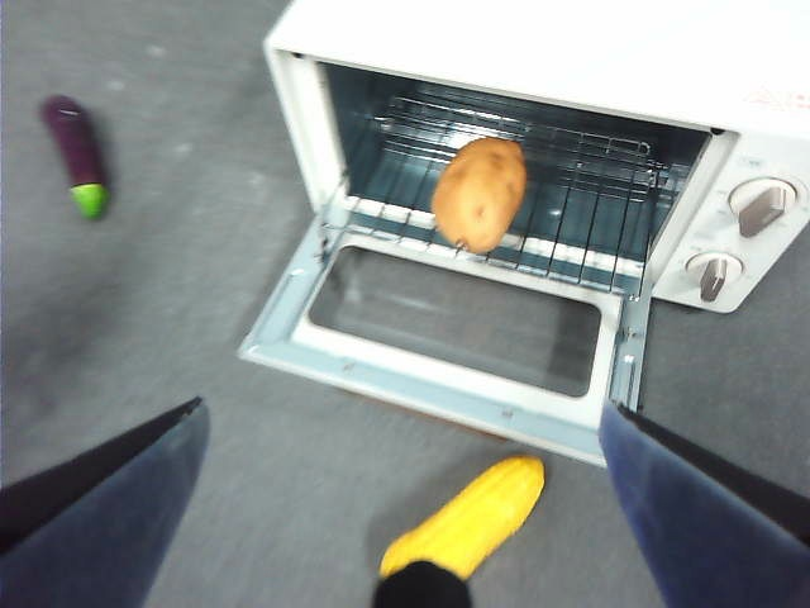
**With y pointing up, when moving the mouse from the bumpy yellow corn cob to the potato, is the vertical offset negative or positive?**
Positive

**If the photo were rotated 90 degrees clockwise, which would be further right: the potato or the bumpy yellow corn cob?**
The potato

